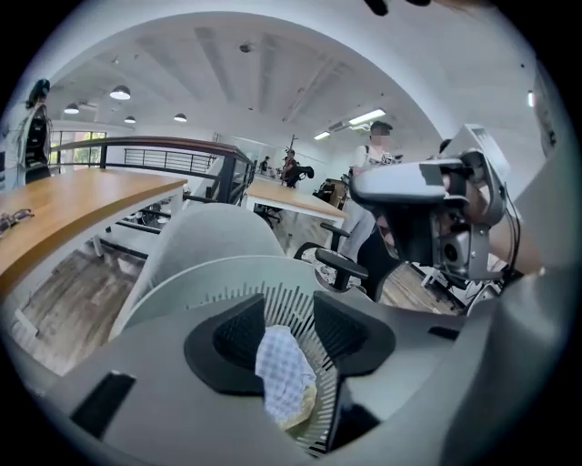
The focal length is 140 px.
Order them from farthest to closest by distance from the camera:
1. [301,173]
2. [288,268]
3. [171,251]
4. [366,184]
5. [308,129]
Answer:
[308,129] → [301,173] → [288,268] → [171,251] → [366,184]

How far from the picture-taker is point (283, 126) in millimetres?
5156

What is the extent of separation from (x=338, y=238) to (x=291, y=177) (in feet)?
4.836

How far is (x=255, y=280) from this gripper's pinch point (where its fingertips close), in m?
0.243

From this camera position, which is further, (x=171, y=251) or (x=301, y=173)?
(x=301, y=173)

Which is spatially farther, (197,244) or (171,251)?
(197,244)

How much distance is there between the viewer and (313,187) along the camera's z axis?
21.554 ft

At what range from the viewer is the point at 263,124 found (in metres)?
4.995

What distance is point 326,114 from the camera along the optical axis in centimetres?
380.2

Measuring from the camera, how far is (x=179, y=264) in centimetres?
25.7

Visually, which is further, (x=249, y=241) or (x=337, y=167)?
(x=337, y=167)

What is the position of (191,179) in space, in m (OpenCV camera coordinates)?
(-4.069, -2.095, 4.788)

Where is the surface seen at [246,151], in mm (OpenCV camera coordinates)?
(-2024, -3729, 5821)

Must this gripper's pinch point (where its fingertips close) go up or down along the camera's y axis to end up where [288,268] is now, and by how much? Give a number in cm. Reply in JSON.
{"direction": "down", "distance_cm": 4.6}

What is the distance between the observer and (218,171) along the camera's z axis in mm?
5035

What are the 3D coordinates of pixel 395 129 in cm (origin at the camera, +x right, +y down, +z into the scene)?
(281.5, -269.2, 262.8)

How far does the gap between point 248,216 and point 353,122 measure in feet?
13.831

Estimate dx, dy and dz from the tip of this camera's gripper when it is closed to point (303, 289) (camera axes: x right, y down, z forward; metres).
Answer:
(0.029, 0.111, 0.249)

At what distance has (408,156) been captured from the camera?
2.801 m

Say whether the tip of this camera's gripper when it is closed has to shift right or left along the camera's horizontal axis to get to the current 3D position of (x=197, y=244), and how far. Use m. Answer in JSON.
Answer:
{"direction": "left", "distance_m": 0.222}

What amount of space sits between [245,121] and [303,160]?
3061mm

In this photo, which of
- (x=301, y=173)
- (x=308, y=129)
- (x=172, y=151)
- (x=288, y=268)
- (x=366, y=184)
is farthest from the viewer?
(x=308, y=129)

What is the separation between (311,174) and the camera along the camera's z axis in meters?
2.104

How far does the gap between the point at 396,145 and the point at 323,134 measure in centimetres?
252.3

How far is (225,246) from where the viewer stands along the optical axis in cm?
32.6

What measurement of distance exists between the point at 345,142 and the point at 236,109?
4.770m

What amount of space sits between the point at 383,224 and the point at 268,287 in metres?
0.306
